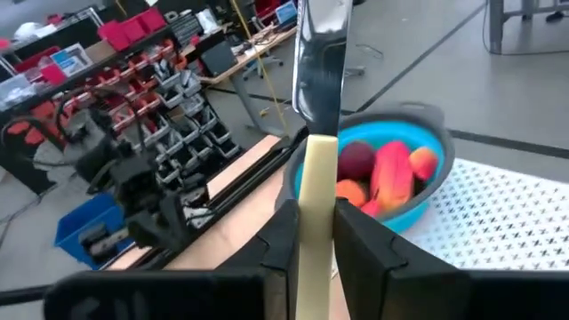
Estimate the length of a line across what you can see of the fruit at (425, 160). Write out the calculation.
True size ≈ 3.1 cm
Edges: (414, 172), (433, 153)
Apparent size = √((433 − 414)² + (172 − 153)²) = 27 px
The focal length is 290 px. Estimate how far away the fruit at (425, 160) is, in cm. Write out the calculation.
Distance from the camera = focal length × true size / apparent size = 290 × 3.1 / 27 = 33.3 cm
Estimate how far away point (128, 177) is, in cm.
39.2
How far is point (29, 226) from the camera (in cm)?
318.3
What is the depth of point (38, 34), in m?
3.265
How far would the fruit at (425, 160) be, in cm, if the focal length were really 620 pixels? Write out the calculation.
Distance from the camera = focal length × true size / apparent size = 620 × 3.1 / 27 = 71.2 cm
